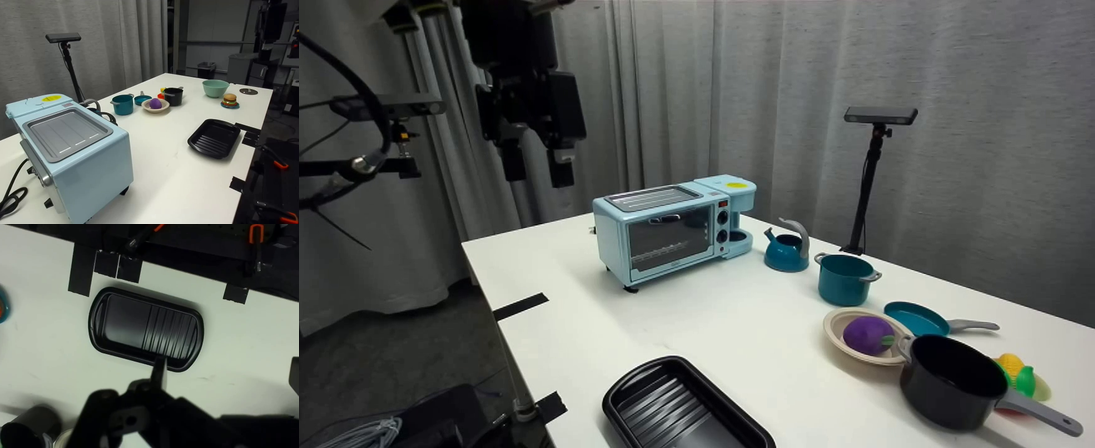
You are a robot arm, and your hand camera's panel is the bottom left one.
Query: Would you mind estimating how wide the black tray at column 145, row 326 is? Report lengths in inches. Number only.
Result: 5.9
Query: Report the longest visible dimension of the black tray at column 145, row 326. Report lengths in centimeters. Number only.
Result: 26.3
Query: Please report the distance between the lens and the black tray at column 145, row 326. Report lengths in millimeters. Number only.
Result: 532
